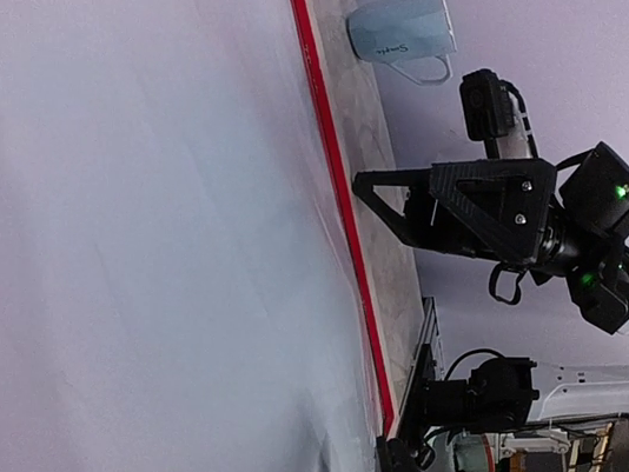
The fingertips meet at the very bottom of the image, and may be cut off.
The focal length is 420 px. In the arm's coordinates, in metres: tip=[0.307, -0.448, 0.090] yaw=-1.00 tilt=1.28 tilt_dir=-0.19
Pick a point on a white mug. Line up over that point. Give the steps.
White mug: at (404, 26)
Spot straight below the gripper: (134, 428)
Gap right in the image: about 0.218 m
Gap up in the image: about 0.369 m
Image right, in the arm's axes = (cos(yaw), sin(yaw)) = (cos(-1.00), sin(-1.00)) = (0.540, -0.841)
Image up, in the arm's axes = (-sin(yaw), cos(yaw)) = (0.841, 0.540)
Move = gap right * image right + gap up * image up = 0.218 * (0.540, -0.841) + 0.369 * (0.841, 0.540) = (0.428, 0.016) m
New position = tip + move = (0.307, -0.448) + (0.428, 0.016) = (0.735, -0.432) m
Length of the move = sqrt(0.428^2 + 0.016^2) = 0.428 m
Lined up already (within 0.02 m)? 0.428 >= 0.02, so no
